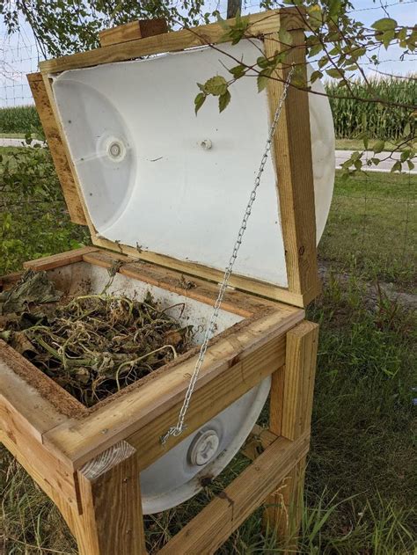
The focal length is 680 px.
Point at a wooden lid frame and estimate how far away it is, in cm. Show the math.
Pixel: (284, 145)
Opposite edges: (81, 53), (313, 222)
Apparent span = √((313 − 81)² + (222 − 53)²) = 287 px
Physical span ≈ 68.3 cm
Distance from the camera = focal length × physical span ÷ apparent span = 680 × 68.3 ÷ 287 = 161.8 cm
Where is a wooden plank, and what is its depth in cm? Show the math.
Pixel: (294, 171)
Opposite edges: (291, 33), (304, 303)
Apparent span = √((304 − 291)² + (303 − 33)²) = 270 px
Physical span ≈ 62.2 cm
Distance from the camera = focal length × physical span ÷ apparent span = 680 × 62.2 ÷ 270 = 156.7 cm
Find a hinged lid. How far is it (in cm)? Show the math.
Pixel: (186, 163)
Opposite edges: (48, 76), (318, 234)
Apparent span = √((318 − 48)² + (234 − 76)²) = 313 px
Physical span ≈ 89.0 cm
Distance from the camera = focal length × physical span ÷ apparent span = 680 × 89.0 ÷ 313 = 193.4 cm
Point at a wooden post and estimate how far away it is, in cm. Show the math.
Pixel: (292, 426)
Opposite edges: (287, 545), (301, 322)
Apparent span = √((301 − 287)² + (545 − 322)²) = 223 px
Physical span ≈ 58.1 cm
Distance from the camera = focal length × physical span ÷ apparent span = 680 × 58.1 ÷ 223 = 177.2 cm
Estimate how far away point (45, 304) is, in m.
2.002
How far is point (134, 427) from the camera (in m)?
1.337
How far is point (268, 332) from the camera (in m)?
1.624
